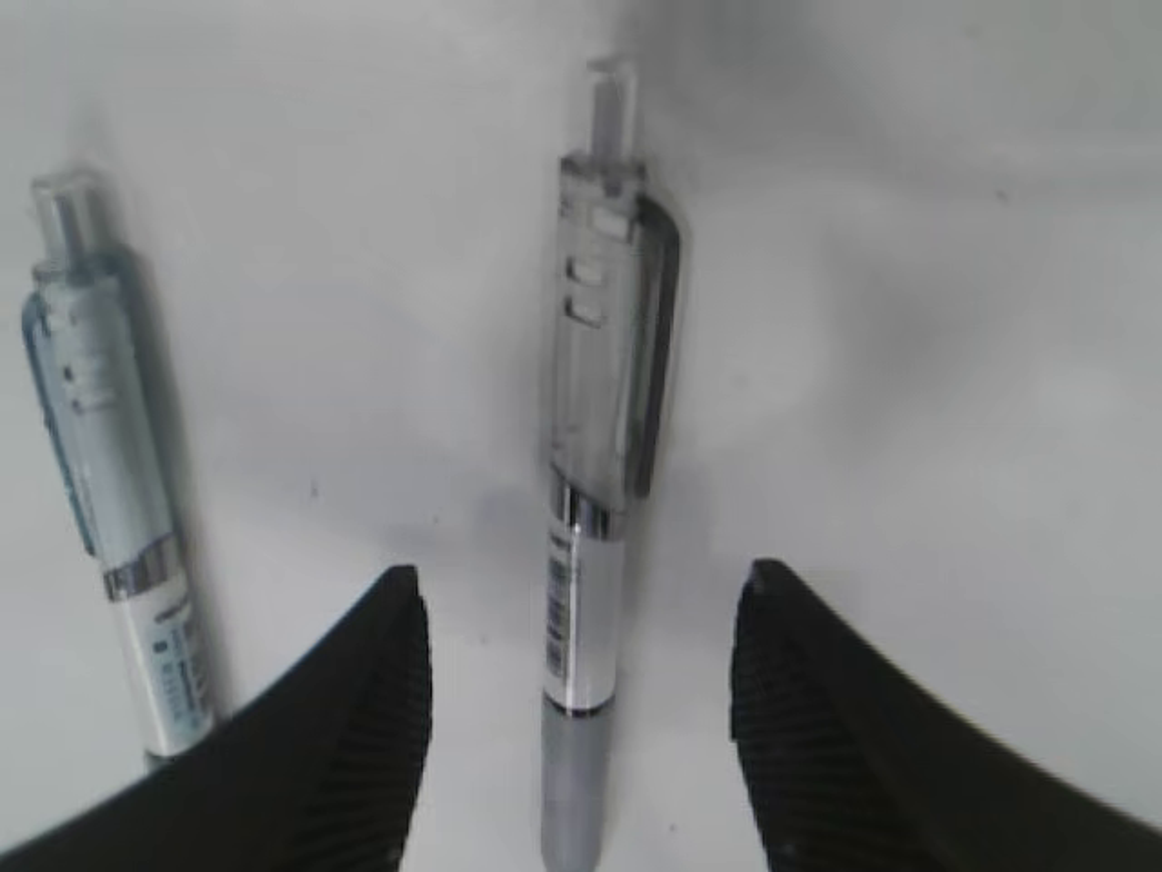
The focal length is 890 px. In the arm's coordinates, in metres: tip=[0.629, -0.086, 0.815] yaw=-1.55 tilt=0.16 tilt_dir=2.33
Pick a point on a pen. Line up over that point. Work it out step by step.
Pen: at (598, 547)
Where the gripper would land: (583, 540)
Offset right in the picture: about 0.002 m
Offset up in the picture: about -0.002 m
Picture right, in the arm's axes = (cos(yaw), sin(yaw)) = (cos(-1.55), sin(-1.55)) = (0.021, -1.000)
Picture up, in the arm's axes = (-sin(yaw), cos(yaw)) = (1.000, 0.021)
Move = offset right * picture right + offset up * picture up = 0.002 * (0.021, -1.000) + (-0.002) * (1.000, 0.021) = (-0.002, -0.002) m
New position = tip + move = (0.629, -0.086) + (-0.002, -0.002) = (0.627, -0.088) m
Length of the move = sqrt((-0.002)^2 + (-0.002)^2) = 0.003 m
Lined up before moving (within 0.02 m)? 0.003 < 0.02, so yes
